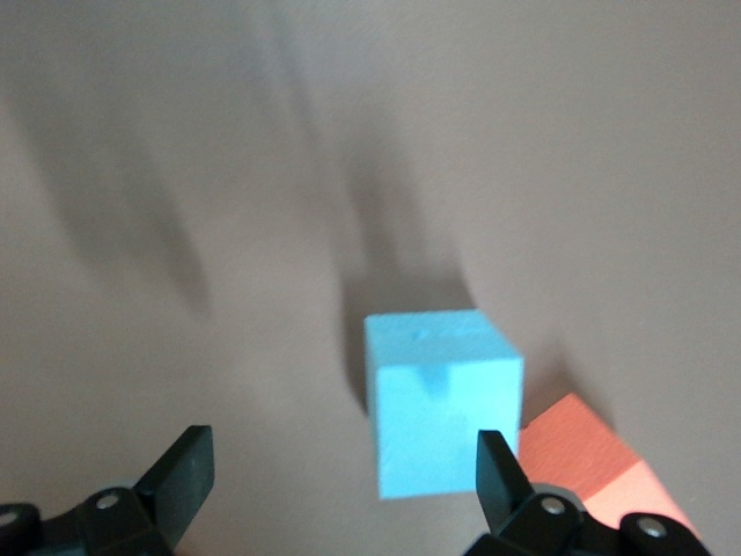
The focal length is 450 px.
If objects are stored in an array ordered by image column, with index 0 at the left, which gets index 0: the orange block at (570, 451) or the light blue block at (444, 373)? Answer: the light blue block
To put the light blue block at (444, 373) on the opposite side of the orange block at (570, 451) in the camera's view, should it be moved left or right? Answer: right
